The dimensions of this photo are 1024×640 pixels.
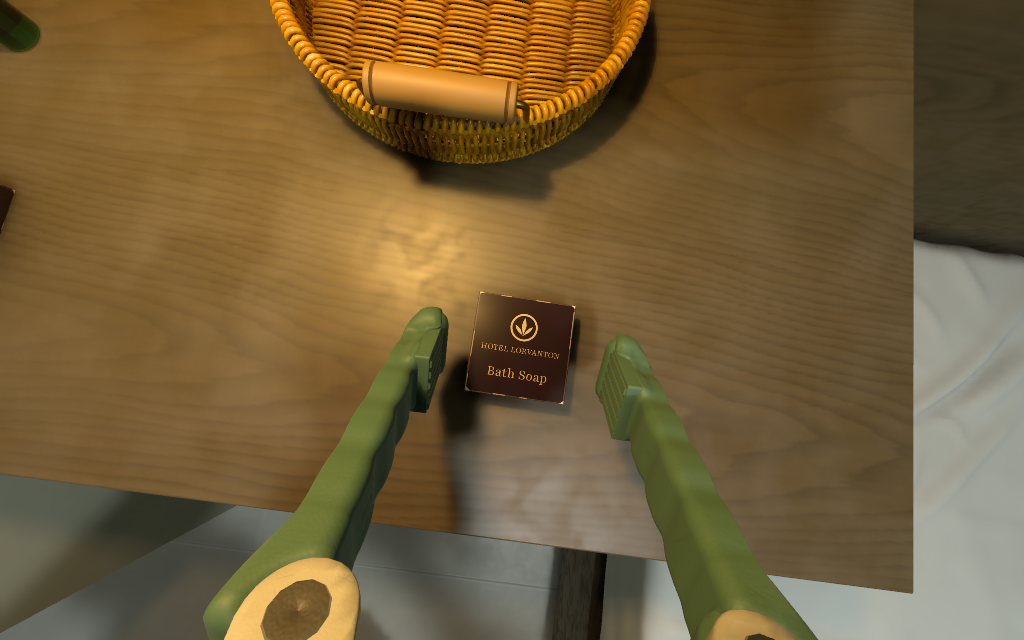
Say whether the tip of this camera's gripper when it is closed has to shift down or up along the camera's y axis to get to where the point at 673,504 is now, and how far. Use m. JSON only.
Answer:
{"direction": "down", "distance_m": 0.034}

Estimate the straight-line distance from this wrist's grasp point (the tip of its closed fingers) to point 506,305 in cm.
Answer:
3.6

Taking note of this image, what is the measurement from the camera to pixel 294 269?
0.705 feet

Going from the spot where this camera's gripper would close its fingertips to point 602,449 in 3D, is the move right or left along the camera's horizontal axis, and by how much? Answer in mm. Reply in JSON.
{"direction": "right", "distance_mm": 45}

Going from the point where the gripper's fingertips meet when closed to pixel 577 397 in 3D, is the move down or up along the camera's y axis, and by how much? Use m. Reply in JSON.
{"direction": "down", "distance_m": 0.028}

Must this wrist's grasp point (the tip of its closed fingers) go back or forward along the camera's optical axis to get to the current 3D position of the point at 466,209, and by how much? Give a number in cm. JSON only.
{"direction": "forward", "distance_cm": 4.9}

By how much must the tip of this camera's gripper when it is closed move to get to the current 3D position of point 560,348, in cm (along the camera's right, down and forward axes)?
(2.0, -0.1, 2.4)

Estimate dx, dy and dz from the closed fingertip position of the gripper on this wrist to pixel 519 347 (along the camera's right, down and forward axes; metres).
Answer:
(-0.002, -0.002, 0.022)

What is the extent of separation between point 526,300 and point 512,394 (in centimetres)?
5.0

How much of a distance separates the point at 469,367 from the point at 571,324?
0.059 m

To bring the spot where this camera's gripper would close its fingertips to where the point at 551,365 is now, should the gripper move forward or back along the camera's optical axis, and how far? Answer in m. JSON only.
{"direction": "forward", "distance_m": 0.023}

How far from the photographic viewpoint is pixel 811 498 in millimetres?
215

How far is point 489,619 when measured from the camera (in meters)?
0.973

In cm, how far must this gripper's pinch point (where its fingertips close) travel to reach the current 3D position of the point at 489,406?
5.1

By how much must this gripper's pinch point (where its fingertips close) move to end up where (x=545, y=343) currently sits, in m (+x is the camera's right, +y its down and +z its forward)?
(0.012, -0.004, 0.024)

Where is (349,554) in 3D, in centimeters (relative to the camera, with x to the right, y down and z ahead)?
(-3.5, 5.0, 8.0)

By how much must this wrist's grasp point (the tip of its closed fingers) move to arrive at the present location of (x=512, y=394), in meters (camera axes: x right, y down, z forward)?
(-0.005, 0.023, 0.020)

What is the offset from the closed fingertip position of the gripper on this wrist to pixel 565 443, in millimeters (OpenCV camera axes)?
(24, 53, 35)

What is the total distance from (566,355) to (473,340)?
50mm

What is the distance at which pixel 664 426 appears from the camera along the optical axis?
0.398 feet
